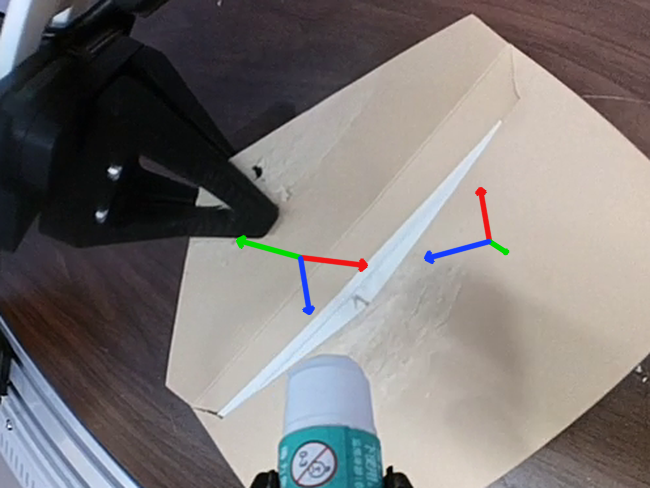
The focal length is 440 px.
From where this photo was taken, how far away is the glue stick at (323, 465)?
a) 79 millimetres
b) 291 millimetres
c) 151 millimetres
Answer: a
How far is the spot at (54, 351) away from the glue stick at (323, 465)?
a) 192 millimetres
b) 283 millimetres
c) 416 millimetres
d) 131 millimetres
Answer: b
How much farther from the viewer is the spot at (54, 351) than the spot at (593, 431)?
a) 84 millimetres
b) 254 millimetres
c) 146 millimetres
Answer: c
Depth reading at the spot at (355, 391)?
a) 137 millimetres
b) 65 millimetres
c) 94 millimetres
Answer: c
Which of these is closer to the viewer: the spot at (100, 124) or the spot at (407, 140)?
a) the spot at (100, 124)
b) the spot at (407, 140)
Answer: a
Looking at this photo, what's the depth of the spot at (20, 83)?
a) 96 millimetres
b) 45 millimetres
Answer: a
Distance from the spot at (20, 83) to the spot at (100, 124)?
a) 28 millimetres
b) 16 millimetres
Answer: a
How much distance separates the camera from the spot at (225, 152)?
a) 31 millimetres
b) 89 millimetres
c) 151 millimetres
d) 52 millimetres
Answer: c
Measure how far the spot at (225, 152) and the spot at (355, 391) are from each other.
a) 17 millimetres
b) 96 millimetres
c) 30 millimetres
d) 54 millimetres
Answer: b
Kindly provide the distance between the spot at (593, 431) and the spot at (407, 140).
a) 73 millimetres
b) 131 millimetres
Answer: b
